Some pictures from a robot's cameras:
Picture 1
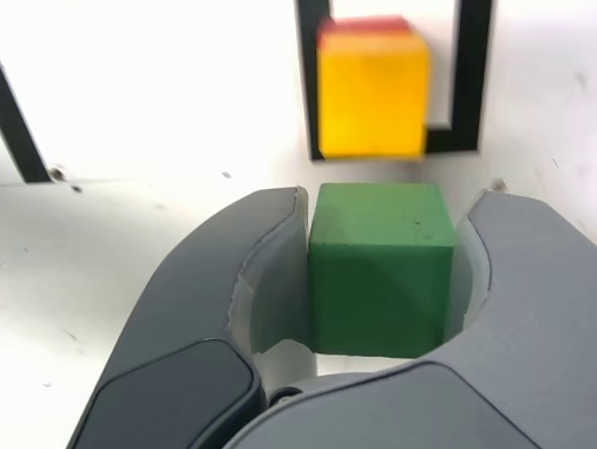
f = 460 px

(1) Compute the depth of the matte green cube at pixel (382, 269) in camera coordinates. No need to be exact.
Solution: 119 mm
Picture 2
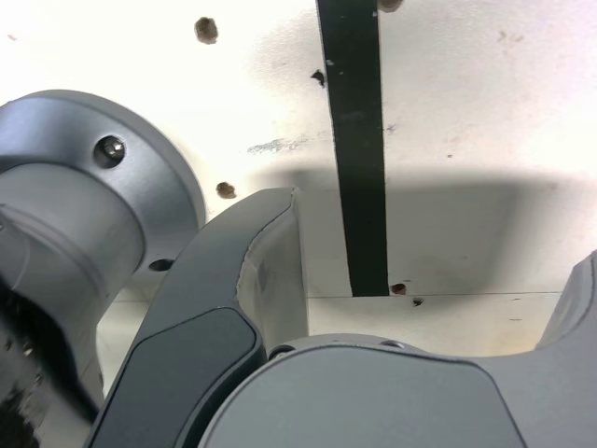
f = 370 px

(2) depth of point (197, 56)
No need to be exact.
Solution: 136 mm
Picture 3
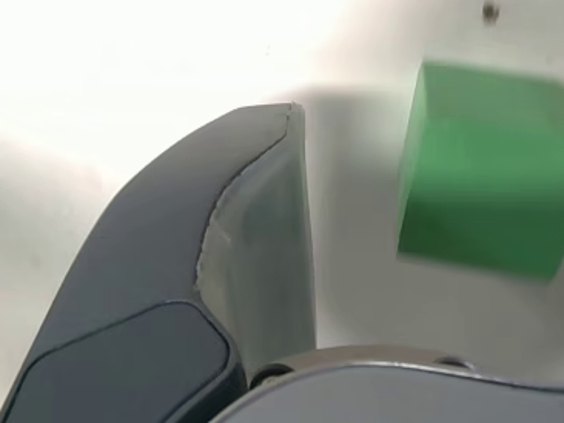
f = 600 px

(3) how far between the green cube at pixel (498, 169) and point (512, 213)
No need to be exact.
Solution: 11 mm
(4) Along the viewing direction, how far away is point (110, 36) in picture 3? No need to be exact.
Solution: 177 mm
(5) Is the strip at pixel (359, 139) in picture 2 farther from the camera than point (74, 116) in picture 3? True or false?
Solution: False
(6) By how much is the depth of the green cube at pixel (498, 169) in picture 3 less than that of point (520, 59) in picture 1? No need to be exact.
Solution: 104 mm
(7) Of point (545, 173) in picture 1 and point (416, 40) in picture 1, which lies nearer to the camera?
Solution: Point (416, 40) in picture 1
